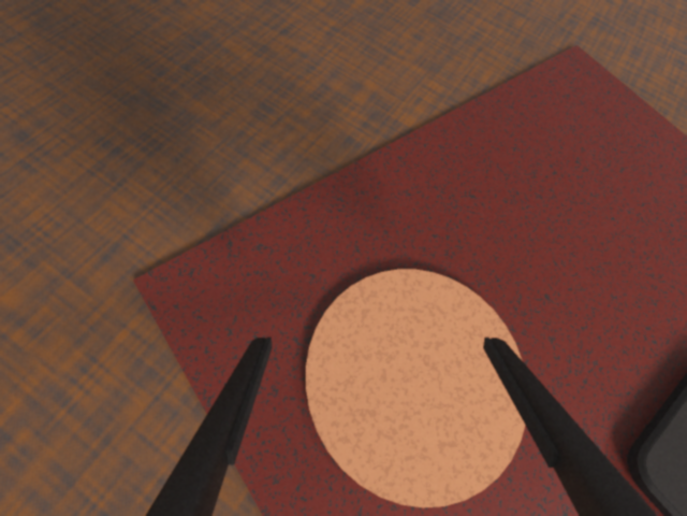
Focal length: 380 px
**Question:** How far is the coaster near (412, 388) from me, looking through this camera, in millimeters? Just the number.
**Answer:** 151

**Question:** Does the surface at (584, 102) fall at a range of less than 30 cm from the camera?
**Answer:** yes

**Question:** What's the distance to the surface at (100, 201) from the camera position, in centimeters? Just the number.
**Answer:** 17.6

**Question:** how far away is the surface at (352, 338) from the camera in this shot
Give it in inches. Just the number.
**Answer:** 6.2

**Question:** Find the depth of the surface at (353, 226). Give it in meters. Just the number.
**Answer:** 0.183

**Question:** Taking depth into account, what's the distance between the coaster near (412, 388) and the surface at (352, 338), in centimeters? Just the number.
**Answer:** 3.1

